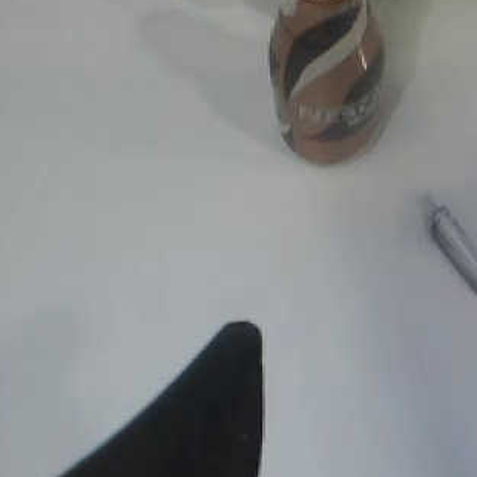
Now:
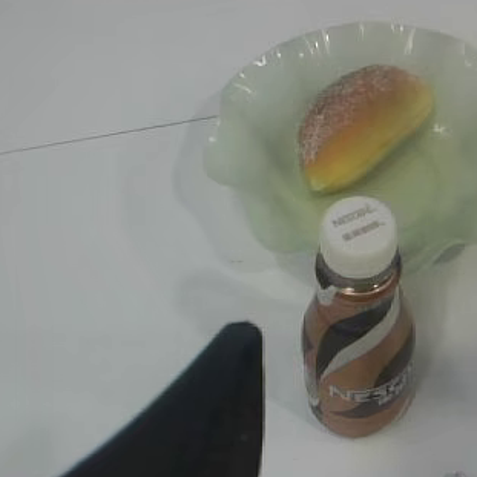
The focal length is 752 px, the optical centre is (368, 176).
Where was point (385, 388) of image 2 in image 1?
[355, 108]
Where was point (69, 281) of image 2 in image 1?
[20, 17]
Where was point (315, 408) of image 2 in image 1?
[286, 136]
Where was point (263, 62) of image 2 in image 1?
out of view
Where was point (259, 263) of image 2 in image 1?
out of view
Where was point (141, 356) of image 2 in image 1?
[105, 91]
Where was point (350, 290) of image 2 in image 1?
out of view
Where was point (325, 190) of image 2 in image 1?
out of view
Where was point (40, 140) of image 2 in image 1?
out of view
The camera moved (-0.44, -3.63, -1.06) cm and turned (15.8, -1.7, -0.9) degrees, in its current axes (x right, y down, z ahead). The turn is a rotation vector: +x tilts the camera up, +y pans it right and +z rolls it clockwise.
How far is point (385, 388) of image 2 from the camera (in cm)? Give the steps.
Same point in image 1: (355, 108)
Lens distortion: small
Without the rotation = (355, 108) rotated by (-15.8, 1.7, 0.9) degrees = (377, 317)
Parallax in y = 317 - 388 = -71 px
Pixels from centre = 317 - 176 = 141 px
Depth = (focal length * move down - pixels from centre * move ahead) / parallax = (752 * (-3.63) - 141 * (-1.06)) / (-71) = (-2729.76 - (-149.46)) / (-71) = -2580.3 / (-71) = 36.3 cm
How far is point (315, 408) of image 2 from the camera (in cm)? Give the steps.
Same point in image 1: (286, 136)
Lens distortion: small
Without the rotation = (286, 136) rotated by (-15.8, 1.7, 0.9) degrees = (306, 345)
Parallax in y = 345 - 408 = -63 px
Pixels from centre = 345 - 176 = 169 px
Depth = (focal length * move down - pixels from centre * move ahead) / parallax = (752 * (-3.63) - 169 * (-1.06)) / (-63) = (-2729.76 - (-179.14)) / (-63) = -2550.62 / (-63) = 40.5 cm
